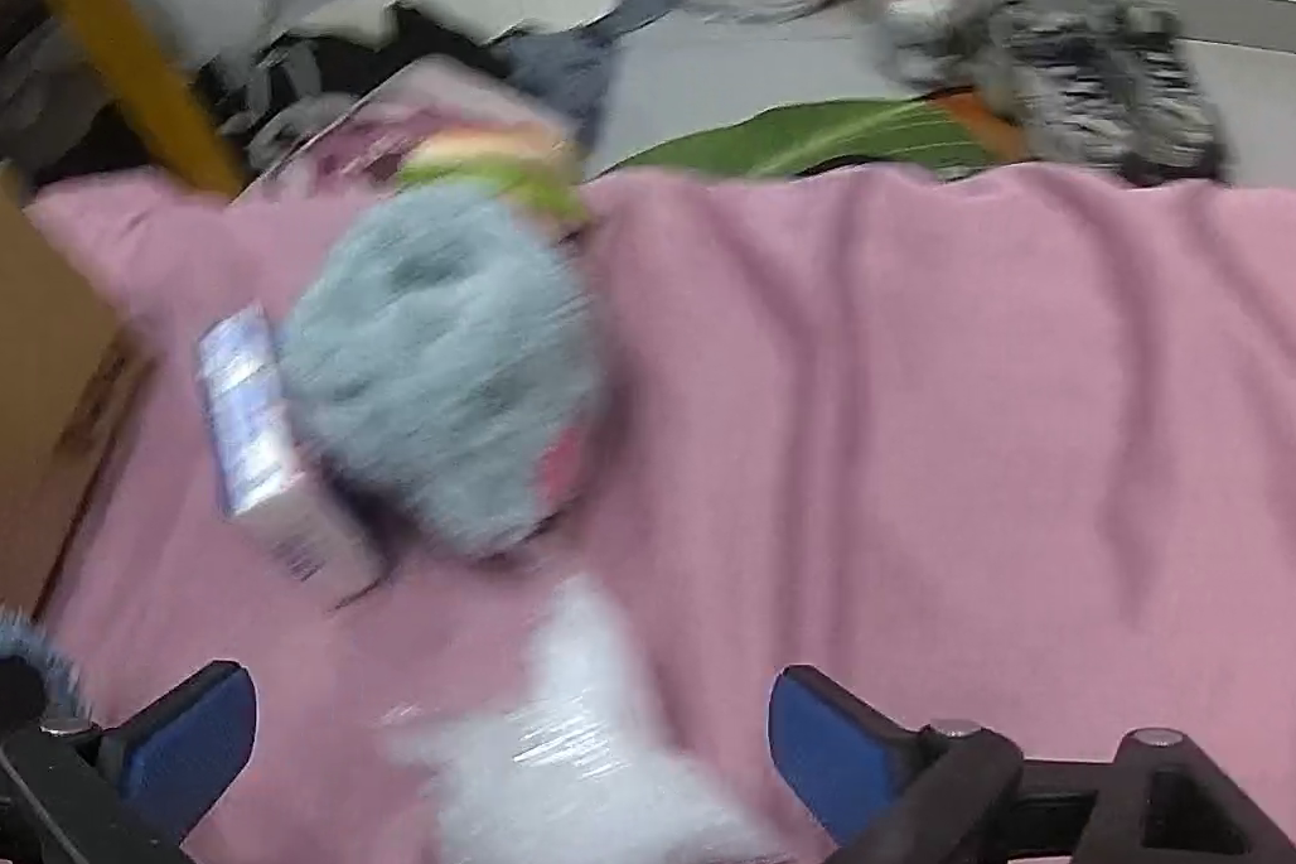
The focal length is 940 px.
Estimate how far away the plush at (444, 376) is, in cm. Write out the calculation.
Physical size ~ 7.6 cm
Opposite edges: (362, 494), (545, 234)
Apparent size = sqrt((545 - 362)**2 + (494 - 234)**2) = 318 px
Distance = focal length * physical size / apparent size = 940 * 7.6 / 318 = 22.5 cm
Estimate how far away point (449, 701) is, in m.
0.22
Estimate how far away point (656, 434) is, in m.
0.24
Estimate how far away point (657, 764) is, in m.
0.17
